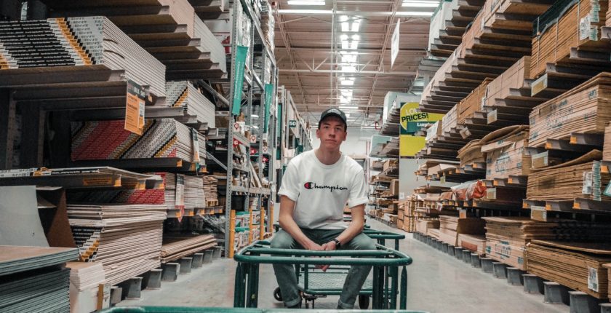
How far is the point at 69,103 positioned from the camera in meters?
4.27

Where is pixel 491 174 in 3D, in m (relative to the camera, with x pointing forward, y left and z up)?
(5.85, -2.42, -0.23)

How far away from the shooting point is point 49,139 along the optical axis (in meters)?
4.34

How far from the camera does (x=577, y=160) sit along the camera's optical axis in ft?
12.4

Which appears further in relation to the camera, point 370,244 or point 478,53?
point 478,53

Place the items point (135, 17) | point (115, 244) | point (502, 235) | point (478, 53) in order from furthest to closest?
1. point (478, 53)
2. point (502, 235)
3. point (135, 17)
4. point (115, 244)

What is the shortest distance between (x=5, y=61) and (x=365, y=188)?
2721 mm

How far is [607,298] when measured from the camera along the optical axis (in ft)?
10.9

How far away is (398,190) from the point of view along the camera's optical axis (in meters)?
14.5

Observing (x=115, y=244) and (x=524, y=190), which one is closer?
(x=115, y=244)

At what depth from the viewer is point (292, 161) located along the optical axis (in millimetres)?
3117

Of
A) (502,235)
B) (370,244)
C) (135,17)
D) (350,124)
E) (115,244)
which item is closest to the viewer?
(370,244)

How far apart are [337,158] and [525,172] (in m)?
2.76

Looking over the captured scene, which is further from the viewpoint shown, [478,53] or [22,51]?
[478,53]

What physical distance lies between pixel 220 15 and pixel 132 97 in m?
2.84

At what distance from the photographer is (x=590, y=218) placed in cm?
525

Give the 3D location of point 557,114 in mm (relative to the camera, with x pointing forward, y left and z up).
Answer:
(4094, -2295, 381)

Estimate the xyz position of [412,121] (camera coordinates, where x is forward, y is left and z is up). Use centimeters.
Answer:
(1239, -294, 97)

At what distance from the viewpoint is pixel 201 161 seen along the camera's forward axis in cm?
511

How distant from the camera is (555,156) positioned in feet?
14.7

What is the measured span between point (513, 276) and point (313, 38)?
46.5ft

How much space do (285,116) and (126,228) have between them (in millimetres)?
9535

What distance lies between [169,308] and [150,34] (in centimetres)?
386
